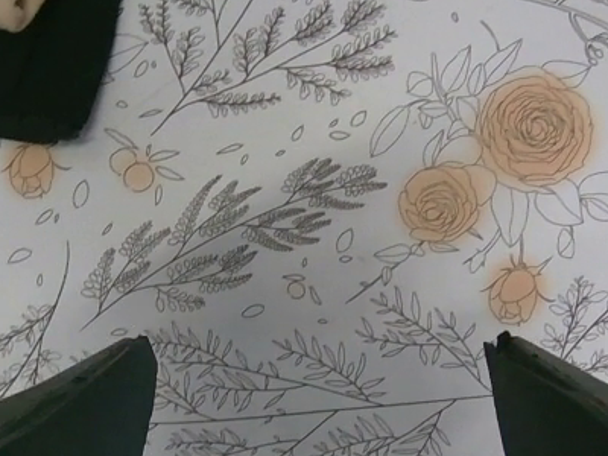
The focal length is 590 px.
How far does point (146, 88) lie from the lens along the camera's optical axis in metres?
0.212

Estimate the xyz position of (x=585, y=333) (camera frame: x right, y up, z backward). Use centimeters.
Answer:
(9.5, -3.5, -19.2)

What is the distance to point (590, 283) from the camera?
7.62 inches

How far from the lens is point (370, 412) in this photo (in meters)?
0.195

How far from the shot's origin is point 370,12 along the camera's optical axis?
0.686 ft

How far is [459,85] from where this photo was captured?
20.4cm

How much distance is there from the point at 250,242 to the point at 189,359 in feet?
0.148

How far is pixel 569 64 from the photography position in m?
0.202

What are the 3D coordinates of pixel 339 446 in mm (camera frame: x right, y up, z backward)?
(12, -74, -194)

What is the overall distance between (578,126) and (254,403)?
14.4 centimetres

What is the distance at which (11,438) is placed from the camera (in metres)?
0.084

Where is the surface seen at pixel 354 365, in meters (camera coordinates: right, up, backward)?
(0.017, -0.046, -0.197)

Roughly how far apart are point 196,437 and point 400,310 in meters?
0.082

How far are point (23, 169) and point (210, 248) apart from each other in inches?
2.84

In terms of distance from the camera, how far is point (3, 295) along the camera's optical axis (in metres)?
0.209

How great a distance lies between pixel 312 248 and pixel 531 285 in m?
0.075

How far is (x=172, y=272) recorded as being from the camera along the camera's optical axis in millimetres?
205

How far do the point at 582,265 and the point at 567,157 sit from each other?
0.120 feet
